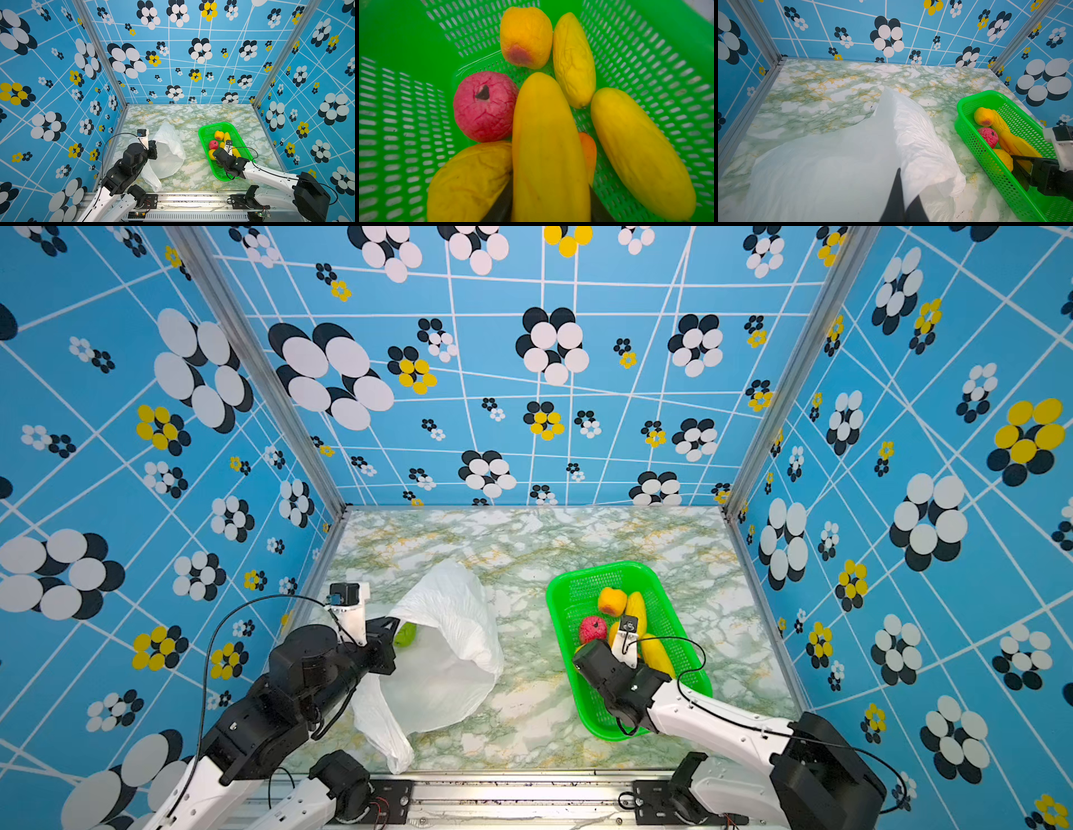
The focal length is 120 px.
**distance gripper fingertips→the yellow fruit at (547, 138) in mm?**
41 millimetres

